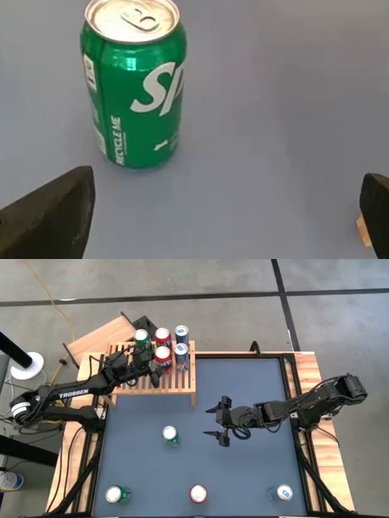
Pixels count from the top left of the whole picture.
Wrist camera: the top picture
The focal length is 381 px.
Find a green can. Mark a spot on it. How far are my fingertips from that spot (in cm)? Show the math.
Where the fingertips would meet: at (232, 189), depth ≈ 10.9 cm
Green can: at (135, 78), depth ≈ 22.0 cm
Ahead = object depth - fingertip depth = 22.0 - 10.9 = 11.1 cm
Right of the fingertips ≈ -4.6 cm
Down from the fingertips ≈ -4.5 cm
Straight-line distance = √(ahead² + right² + down²) = √(11.1² + (-4.6)² + (-4.5)²) = 12.8 cm
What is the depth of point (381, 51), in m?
0.420
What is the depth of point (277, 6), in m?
0.460
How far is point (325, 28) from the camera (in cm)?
43.9
